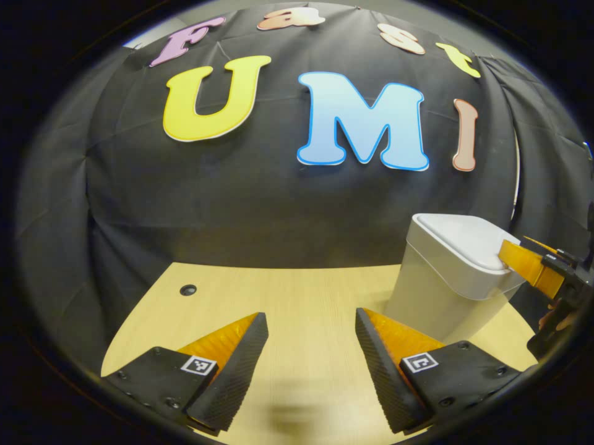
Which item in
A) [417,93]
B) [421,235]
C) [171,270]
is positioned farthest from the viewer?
[171,270]

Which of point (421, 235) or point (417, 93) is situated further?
point (417, 93)

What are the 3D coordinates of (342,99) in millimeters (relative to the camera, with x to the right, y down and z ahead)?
(115, -376, 425)

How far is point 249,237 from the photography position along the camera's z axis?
57.2 cm

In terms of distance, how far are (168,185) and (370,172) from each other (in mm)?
591

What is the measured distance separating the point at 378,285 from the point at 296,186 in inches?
16.15

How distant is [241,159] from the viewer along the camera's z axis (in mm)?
483

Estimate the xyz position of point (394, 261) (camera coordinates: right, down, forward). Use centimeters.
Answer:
(33.6, 15.1, 61.3)

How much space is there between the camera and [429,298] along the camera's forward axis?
22.9 centimetres

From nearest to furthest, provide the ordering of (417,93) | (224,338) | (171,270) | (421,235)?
(224,338), (421,235), (417,93), (171,270)

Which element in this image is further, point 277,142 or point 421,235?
point 277,142

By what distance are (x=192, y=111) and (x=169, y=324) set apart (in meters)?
0.644

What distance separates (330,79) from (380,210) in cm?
46.1

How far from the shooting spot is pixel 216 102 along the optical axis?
1.369 ft

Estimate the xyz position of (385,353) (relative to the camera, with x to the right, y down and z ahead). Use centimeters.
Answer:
(4.4, 7.6, 7.2)

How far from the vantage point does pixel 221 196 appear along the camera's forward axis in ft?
1.709

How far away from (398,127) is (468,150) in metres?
0.295

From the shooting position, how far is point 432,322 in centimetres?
20.8

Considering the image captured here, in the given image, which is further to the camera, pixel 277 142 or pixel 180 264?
pixel 180 264

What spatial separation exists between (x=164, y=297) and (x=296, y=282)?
0.413 m

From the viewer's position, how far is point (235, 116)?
1.414 feet

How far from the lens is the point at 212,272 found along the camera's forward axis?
59.6cm

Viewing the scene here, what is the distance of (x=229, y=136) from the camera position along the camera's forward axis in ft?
1.506
